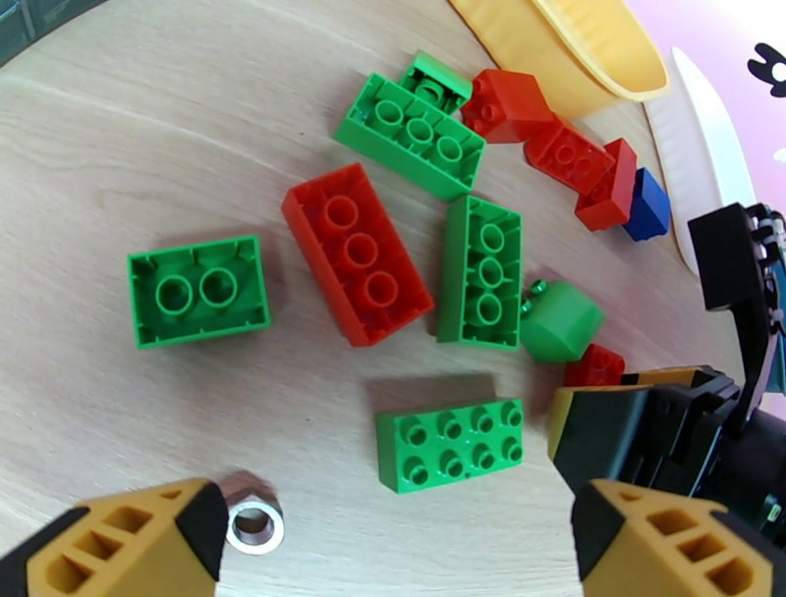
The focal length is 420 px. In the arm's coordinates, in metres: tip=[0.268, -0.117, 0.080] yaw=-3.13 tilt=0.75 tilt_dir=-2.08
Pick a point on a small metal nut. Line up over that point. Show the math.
Small metal nut: pixel (254, 523)
Spot straight below the gripper: (322, 454)
Error right in the image: about -0.029 m
Error up in the image: about -0.029 m
Image right, in the arm's axes = (cos(yaw), sin(yaw)) = (cos(-3.13), sin(-3.13)) = (-1.000, -0.012)
Image up, in the arm's axes = (-sin(yaw), cos(yaw)) = (0.012, -1.000)
Move = error right * image right + error up * image up = -0.029 * (-1.000, -0.012) + (-0.029) * (0.012, -1.000) = (0.029, 0.029) m
Target = tip + move = (0.268, -0.117) + (0.029, 0.029) = (0.297, -0.088) m
Distance to move = sqrt(0.029^2 + 0.029^2) = 0.041 m
Lined up already (within 0.02 m)? 0.041 >= 0.02, so no
